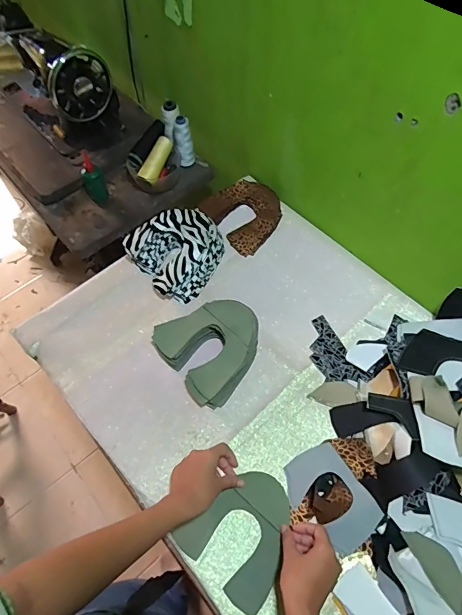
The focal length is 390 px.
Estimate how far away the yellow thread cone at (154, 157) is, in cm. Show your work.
Endpoints: (169, 139), (144, 181)
Real size ≈ 11.0 cm
Size in pixels = √((169 - 144)² + (181 - 139)²) = 49 px
Depth = focal length × real size / size in pixels = 390 × 11.0 / 49 = 87.6 cm
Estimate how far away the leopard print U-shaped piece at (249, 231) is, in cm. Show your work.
Endpoints: (209, 196), (256, 251)
Real size ≈ 15.8 cm
Size in pixels = √((256 - 209)² + (251 - 196)²) = 72 px
Depth = focal length × real size / size in pixels = 390 × 15.8 / 72 = 85.6 cm
